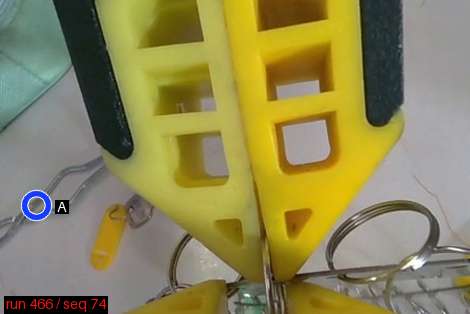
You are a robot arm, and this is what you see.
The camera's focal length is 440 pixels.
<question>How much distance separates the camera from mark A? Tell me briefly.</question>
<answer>Approximately 373 mm.</answer>
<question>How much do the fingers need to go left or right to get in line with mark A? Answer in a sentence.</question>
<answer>It's 187 mm left.</answer>
